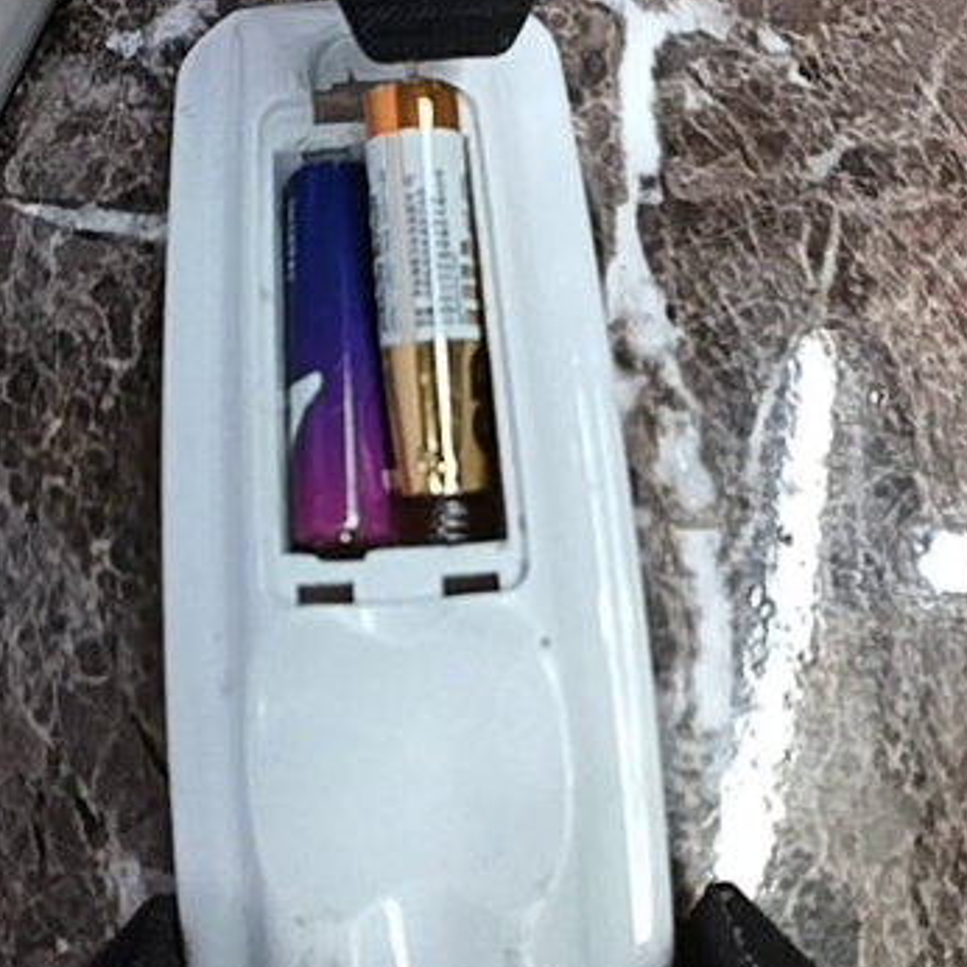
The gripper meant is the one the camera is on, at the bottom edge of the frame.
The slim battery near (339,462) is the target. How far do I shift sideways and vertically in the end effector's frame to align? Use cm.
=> left 1.1 centimeters; up 4.6 centimeters
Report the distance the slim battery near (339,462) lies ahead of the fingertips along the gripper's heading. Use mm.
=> 21 millimeters
